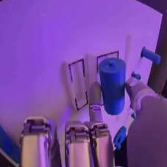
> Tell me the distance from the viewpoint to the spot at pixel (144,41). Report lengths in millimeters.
197 mm.
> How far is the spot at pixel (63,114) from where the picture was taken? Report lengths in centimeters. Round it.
14 cm.
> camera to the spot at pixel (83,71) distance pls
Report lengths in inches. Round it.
5 in.
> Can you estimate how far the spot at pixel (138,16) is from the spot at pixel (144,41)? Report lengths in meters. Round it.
0.06 m.
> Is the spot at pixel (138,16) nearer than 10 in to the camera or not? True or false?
True.
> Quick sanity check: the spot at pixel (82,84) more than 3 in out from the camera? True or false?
True.
